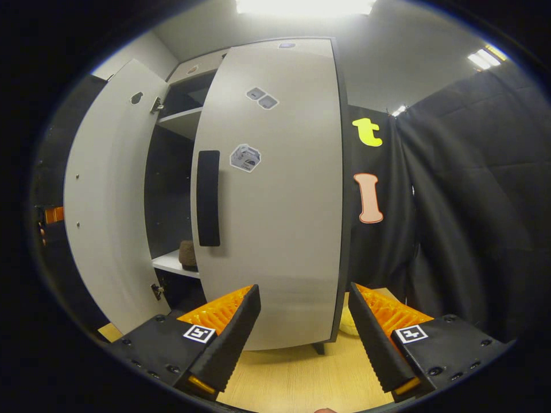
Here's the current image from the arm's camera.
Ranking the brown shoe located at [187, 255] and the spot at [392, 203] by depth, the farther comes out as the spot at [392, 203].
